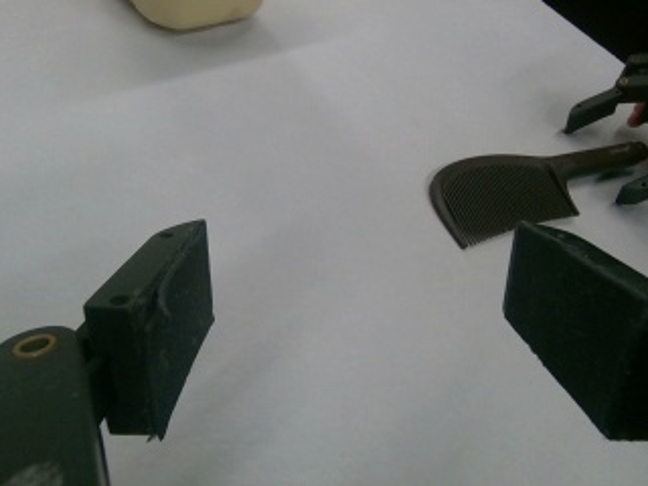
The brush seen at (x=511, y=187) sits eleven inches from the camera.
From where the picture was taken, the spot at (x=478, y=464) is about seven inches away.
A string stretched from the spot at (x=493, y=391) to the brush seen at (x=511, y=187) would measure five inches.
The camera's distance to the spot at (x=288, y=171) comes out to nine inches.
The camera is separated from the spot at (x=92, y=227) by six inches.
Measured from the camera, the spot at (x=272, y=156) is nine inches away.
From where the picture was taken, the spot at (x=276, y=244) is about eight inches away.
